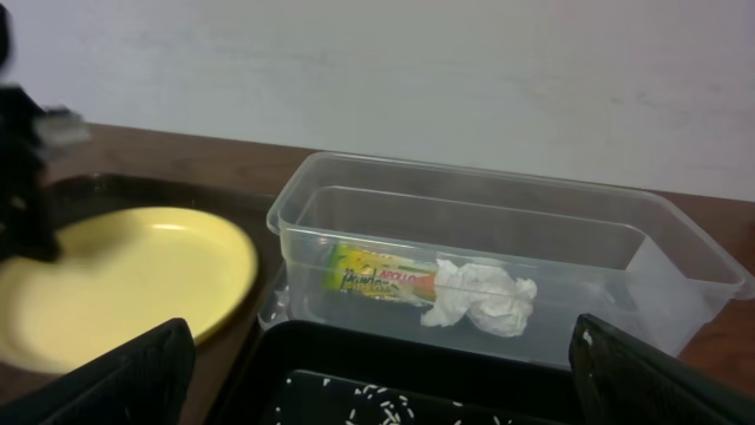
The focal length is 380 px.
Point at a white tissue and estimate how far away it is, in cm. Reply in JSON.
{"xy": [478, 293], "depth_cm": 26.0}
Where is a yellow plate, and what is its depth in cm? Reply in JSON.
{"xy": [156, 265], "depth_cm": 35.0}
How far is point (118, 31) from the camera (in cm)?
57.0
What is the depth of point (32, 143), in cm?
28.5
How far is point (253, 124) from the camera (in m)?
0.617
